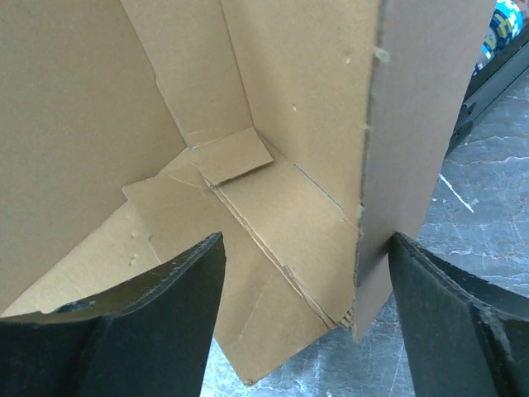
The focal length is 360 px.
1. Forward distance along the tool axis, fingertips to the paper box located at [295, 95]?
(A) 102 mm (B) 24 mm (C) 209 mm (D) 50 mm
(A)
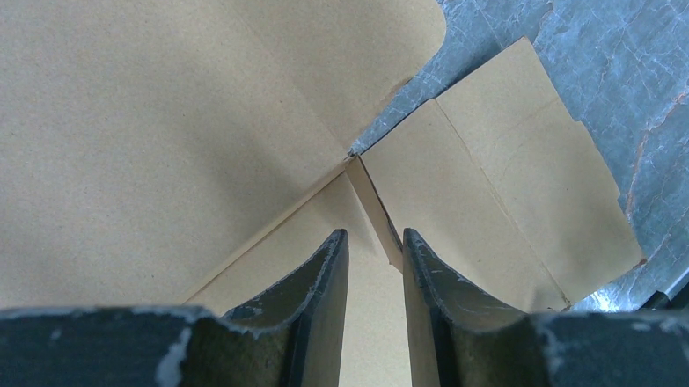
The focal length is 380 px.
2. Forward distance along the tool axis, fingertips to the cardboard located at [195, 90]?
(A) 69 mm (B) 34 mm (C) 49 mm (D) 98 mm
(A)
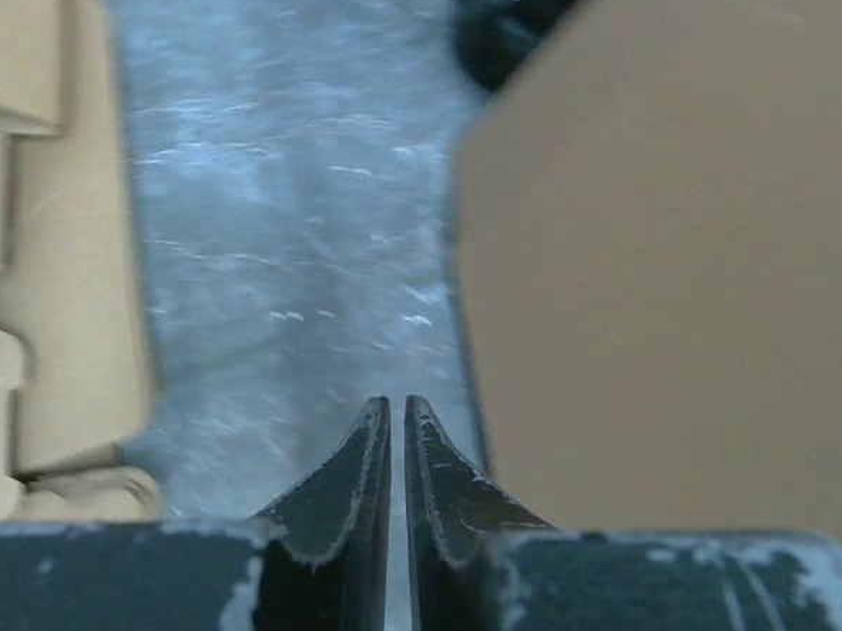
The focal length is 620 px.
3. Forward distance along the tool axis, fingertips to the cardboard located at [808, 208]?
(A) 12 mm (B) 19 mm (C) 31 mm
(C)
